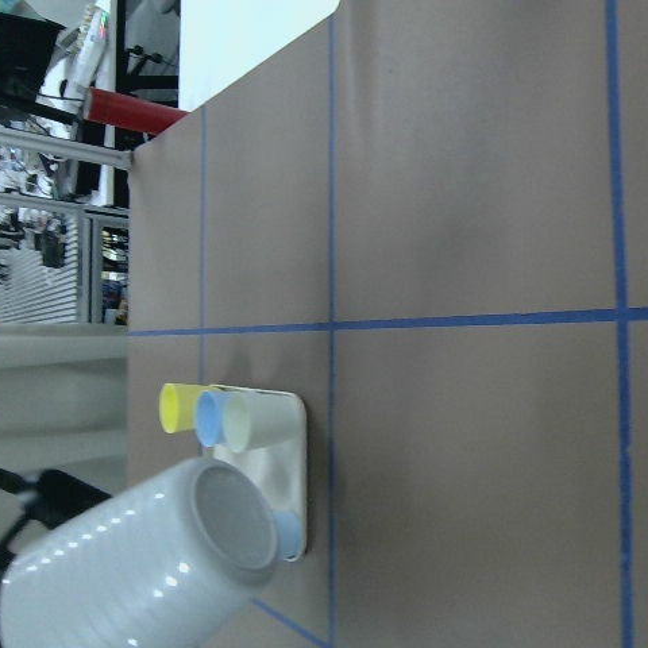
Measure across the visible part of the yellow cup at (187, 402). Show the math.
Real size ≈ 7.0 cm
Edge pixels: (187, 384), (187, 429)
Size in the image = 429 - 384 = 45 px
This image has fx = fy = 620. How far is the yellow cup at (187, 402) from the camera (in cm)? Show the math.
Distance = focal length * real size / size in the image = 620 * 7.0 / 45 = 96.4 cm
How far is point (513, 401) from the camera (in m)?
0.56
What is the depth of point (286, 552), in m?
0.80
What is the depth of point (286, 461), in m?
0.85
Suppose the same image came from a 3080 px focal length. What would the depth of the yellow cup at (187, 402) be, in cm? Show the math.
Distance = focal length * real size / size in the image = 3080 * 7.0 / 45 = 479.1 cm
